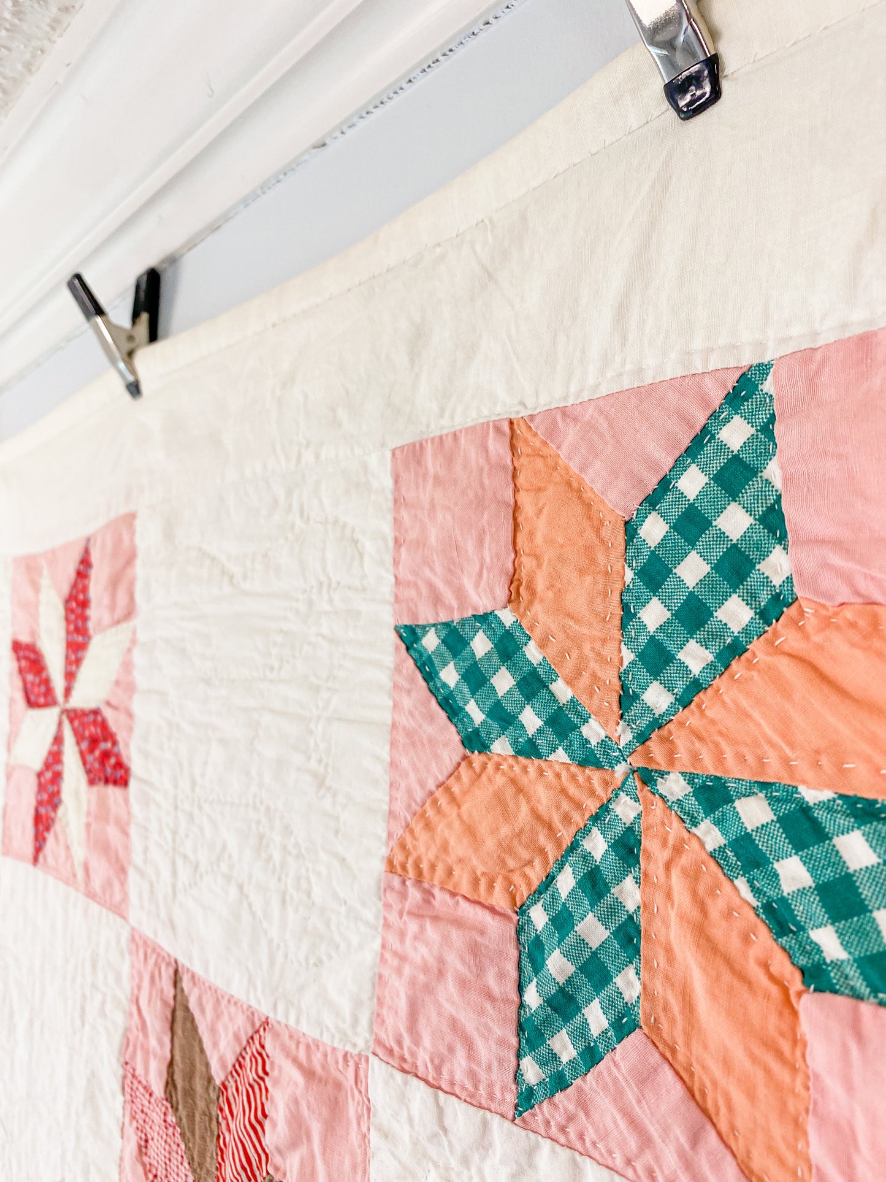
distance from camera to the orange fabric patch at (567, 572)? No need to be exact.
Approx. 35 cm
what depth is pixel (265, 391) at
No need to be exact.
Approx. 49 cm
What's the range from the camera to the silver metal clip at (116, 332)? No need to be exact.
Approx. 59 cm
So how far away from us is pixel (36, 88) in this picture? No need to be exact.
Approx. 56 cm
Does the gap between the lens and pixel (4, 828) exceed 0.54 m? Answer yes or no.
Yes
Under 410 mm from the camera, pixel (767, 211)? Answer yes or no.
Yes
